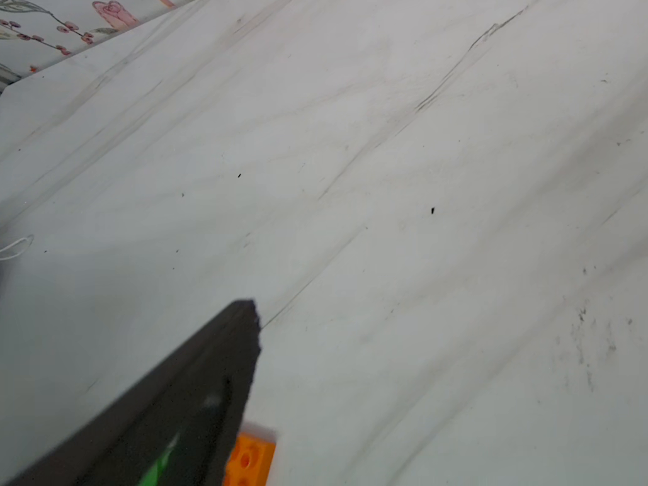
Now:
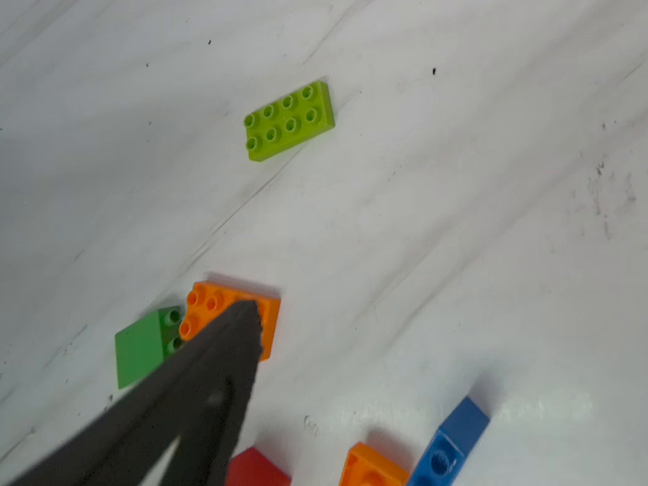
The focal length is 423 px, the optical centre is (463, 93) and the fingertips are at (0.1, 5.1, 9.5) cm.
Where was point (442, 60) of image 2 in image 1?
[440, 200]
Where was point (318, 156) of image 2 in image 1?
[324, 290]
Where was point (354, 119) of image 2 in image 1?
[359, 254]
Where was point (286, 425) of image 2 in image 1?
out of view
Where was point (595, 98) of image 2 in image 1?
[576, 242]
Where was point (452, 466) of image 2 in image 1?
out of view
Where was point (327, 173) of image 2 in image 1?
[330, 308]
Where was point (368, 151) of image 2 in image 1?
[369, 287]
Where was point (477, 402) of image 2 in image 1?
out of view
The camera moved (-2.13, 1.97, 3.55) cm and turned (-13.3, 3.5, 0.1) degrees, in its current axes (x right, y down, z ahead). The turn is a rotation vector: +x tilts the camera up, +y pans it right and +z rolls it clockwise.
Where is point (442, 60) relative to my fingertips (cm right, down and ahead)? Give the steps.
In image 1: (440, 200)
Lens distortion: small, but non-square pixels can throw off triangulation
Depth ≈ 27.2 cm
Right of the camera ≈ -1.4 cm
Down from the camera ≈ -1.9 cm
Offset = (right, down, depth) - fingertips = (-1.4, -1.9, 27.2) - (0.1, 5.1, 9.5) = (-1.5, -7.0, 17.7) cm
Between the fingers? no
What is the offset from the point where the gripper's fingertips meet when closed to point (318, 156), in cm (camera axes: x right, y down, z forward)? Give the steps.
In image 1: (324, 290)
Lens distortion: small, but non-square pixels can throw off triangulation
Depth ≈ 28.2 cm
Right of the camera ≈ -9.7 cm
Down from the camera ≈ 3.9 cm
Offset = (right, down, depth) - fingertips = (-9.7, 3.9, 28.2) - (0.1, 5.1, 9.5) = (-9.8, -1.2, 18.7) cm
Between the fingers? no
